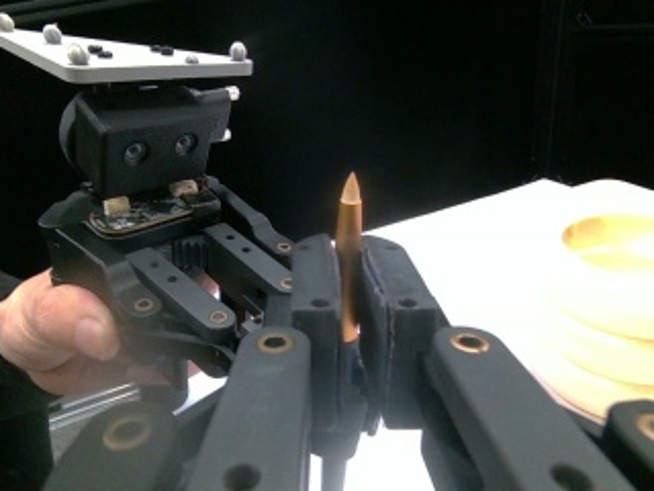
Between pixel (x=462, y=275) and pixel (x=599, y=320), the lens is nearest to pixel (x=599, y=320).
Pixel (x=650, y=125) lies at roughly 115.9 centimetres from the camera.
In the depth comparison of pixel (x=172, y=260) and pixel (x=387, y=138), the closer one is pixel (x=172, y=260).
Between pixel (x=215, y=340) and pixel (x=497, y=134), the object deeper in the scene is pixel (x=497, y=134).
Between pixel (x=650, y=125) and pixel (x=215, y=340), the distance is 138.0 centimetres.
